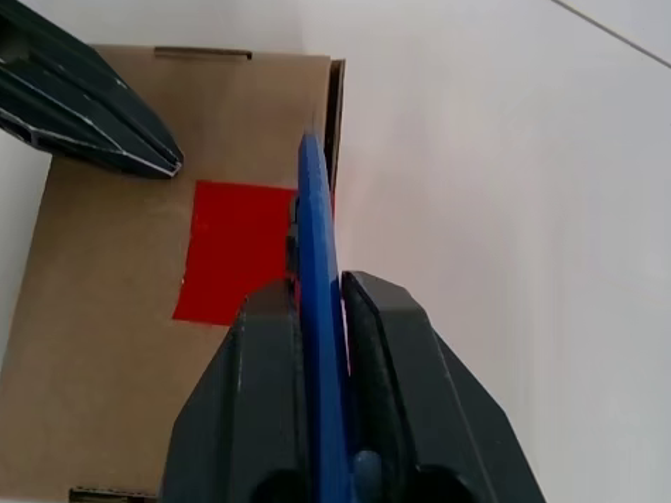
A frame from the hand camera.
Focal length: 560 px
pixel x=173, y=336 camera depth (inches): 5
greater camera distance (pixel x=657, y=86, pixel x=12, y=489): pixel x=657, y=86
distance from camera to pixel x=108, y=102 (inches): 5
pixel x=180, y=346 observed depth (inches): 5
